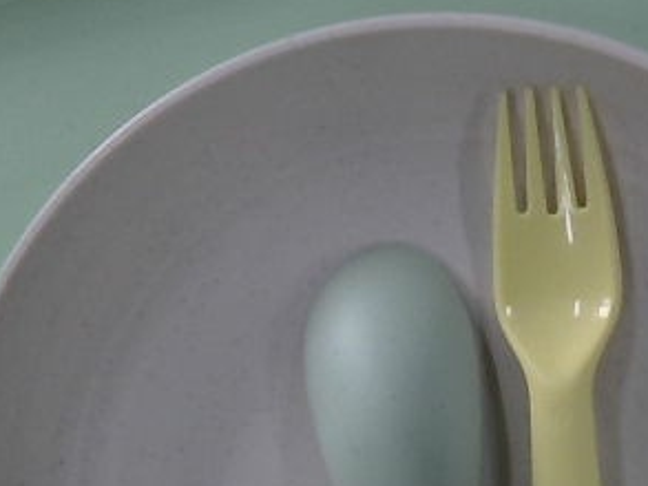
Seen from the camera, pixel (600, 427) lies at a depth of 20.1 centimeters.
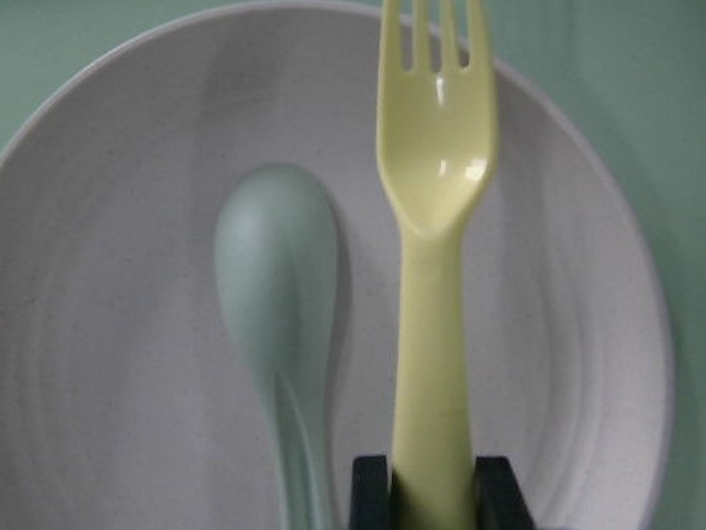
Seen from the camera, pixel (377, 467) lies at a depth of 15.3 centimeters.
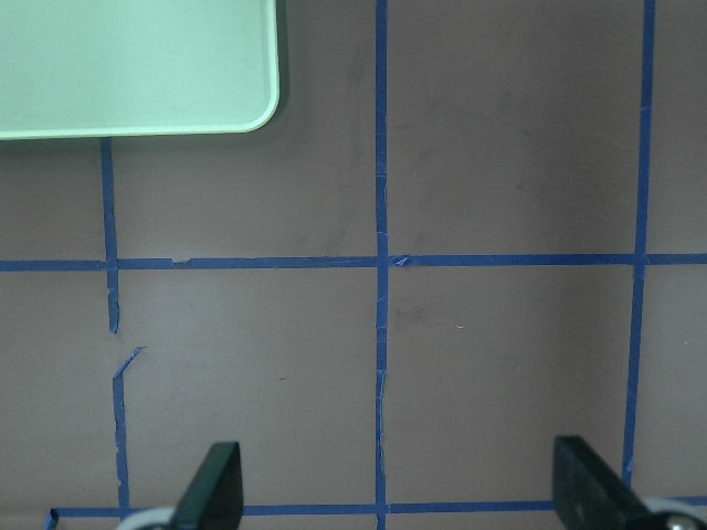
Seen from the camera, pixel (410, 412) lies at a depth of 48.2 centimeters.
